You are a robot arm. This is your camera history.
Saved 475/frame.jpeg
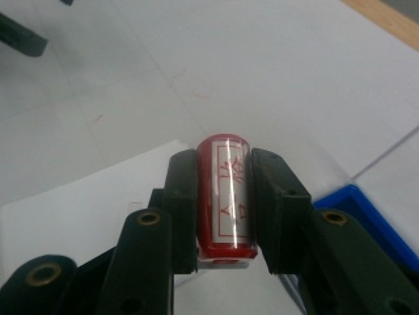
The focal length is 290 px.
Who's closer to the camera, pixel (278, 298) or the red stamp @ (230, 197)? The red stamp @ (230, 197)
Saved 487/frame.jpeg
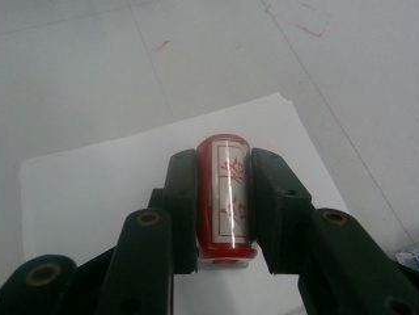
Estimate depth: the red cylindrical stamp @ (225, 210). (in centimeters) 9.3 centimeters
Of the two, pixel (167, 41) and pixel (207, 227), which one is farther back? Pixel (167, 41)
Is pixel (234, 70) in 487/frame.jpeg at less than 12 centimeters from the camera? No
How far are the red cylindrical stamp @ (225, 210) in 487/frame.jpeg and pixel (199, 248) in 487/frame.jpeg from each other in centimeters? 1.5 centimeters
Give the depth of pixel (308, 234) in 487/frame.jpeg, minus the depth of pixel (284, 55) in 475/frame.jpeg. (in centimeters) -26.3 centimeters
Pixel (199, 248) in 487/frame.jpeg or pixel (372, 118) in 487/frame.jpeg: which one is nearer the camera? Pixel (199, 248) in 487/frame.jpeg
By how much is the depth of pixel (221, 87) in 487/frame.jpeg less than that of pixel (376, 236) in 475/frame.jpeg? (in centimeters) 3.1 centimeters
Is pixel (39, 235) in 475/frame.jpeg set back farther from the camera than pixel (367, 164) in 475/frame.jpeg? No
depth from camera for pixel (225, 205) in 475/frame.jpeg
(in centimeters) 9.4 centimeters
